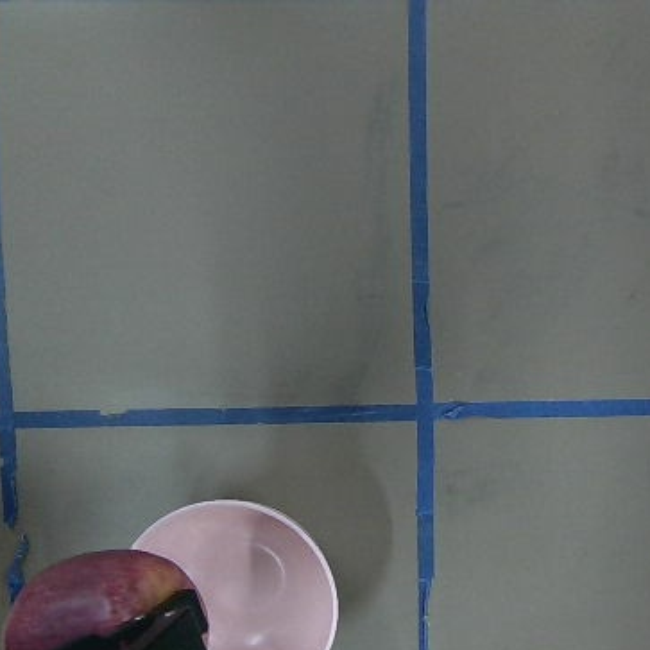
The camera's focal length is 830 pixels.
Query: How long do you think the apple at (83, 595) is? Answer in m.
Result: 0.068
Query: Looking at this photo, what's the depth of the apple at (83, 595)? Answer in m.
Result: 0.307
